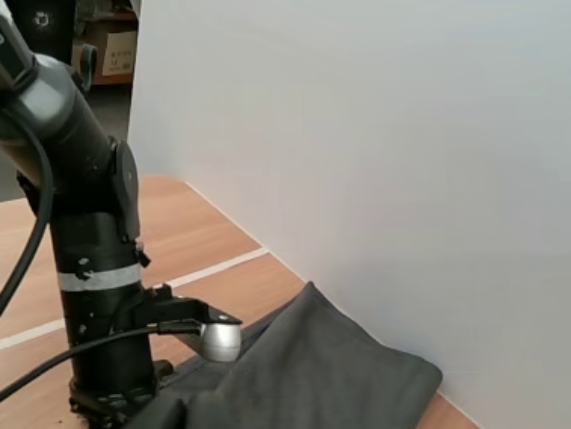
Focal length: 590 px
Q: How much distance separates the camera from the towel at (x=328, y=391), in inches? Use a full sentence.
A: The camera is separated from the towel at (x=328, y=391) by 22.6 inches.
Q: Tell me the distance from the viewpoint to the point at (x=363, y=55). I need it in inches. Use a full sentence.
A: The distance between the lens and the point at (x=363, y=55) is 24.2 inches.
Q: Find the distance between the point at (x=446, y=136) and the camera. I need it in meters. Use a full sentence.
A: From the viewpoint of this photo, the point at (x=446, y=136) is 0.573 meters away.
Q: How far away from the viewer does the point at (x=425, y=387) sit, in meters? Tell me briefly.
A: The point at (x=425, y=387) is at a depth of 0.612 meters.
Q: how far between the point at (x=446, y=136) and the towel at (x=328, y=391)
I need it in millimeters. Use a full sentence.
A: The direct distance between the point at (x=446, y=136) and the towel at (x=328, y=391) works out to 274 millimeters.
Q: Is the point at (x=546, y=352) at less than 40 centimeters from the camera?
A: No.
